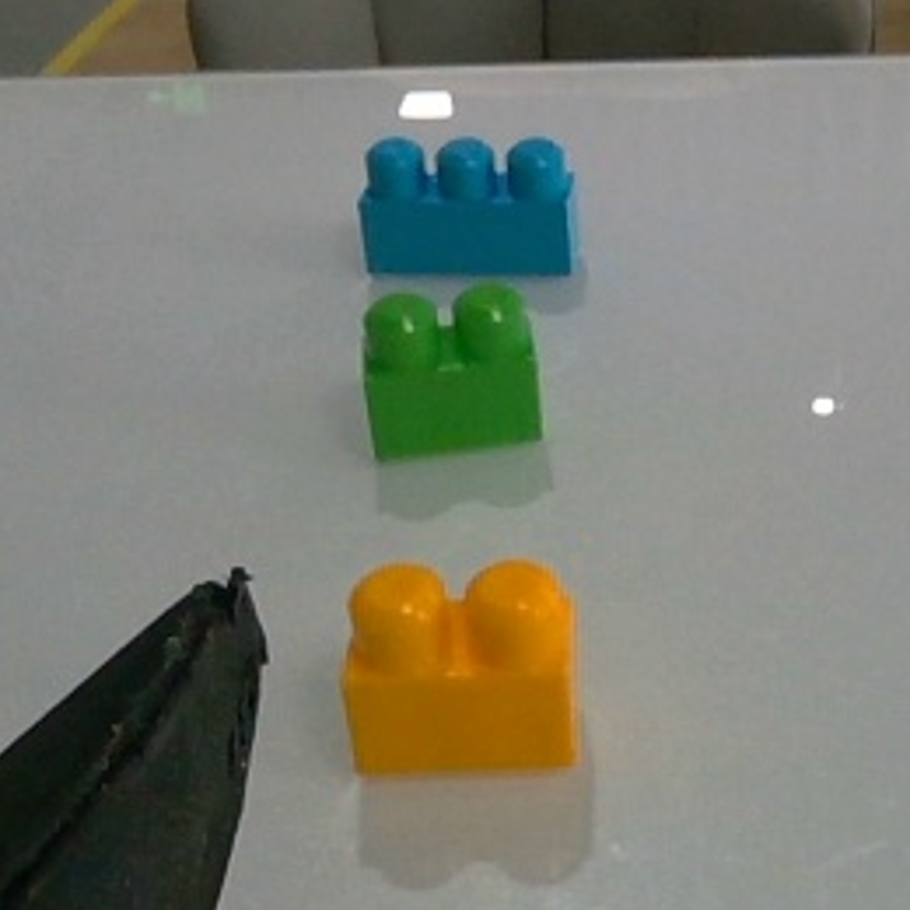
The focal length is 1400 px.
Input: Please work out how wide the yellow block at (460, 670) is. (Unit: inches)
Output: I'd put it at 2.5 in.
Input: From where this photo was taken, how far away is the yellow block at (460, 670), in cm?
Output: Its depth is about 37.8 cm.
